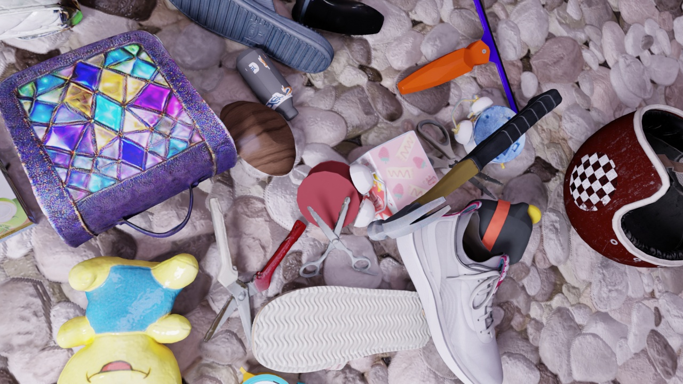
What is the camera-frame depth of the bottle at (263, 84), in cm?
67.9
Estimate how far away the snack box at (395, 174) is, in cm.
68.3
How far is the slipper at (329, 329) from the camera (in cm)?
64.9
